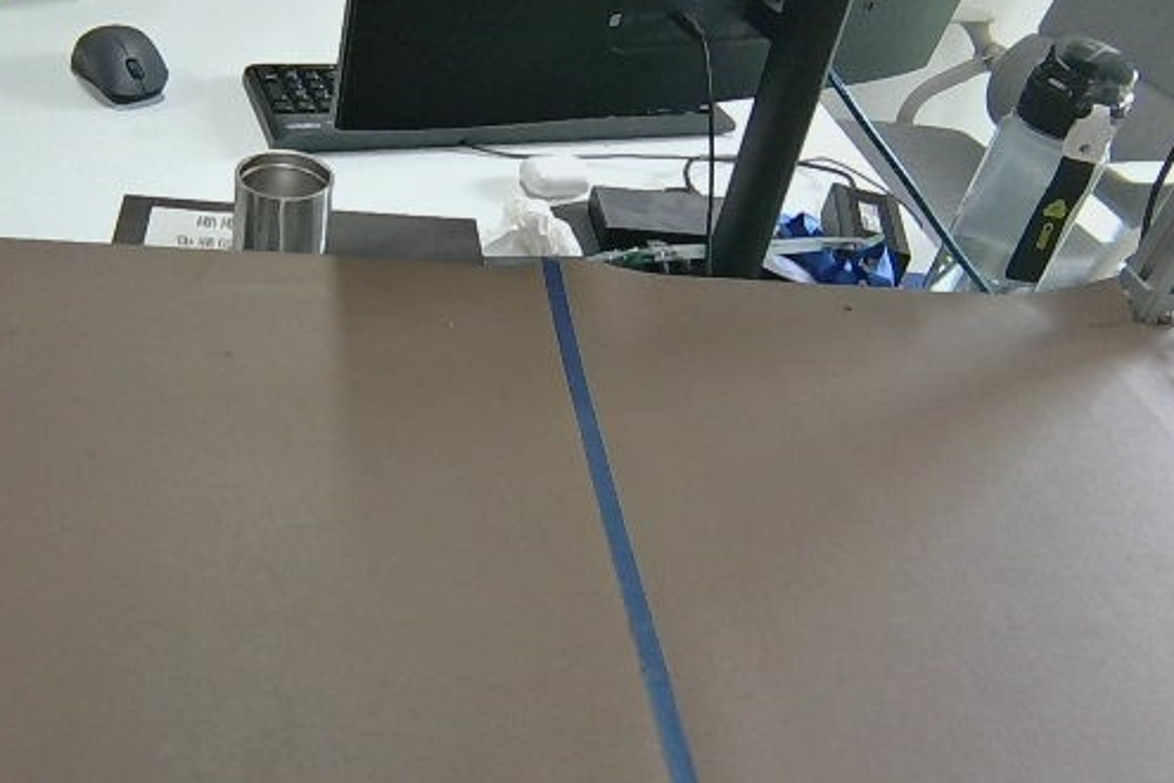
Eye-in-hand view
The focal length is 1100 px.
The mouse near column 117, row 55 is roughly 63 mm across.
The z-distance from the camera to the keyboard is 942 mm.
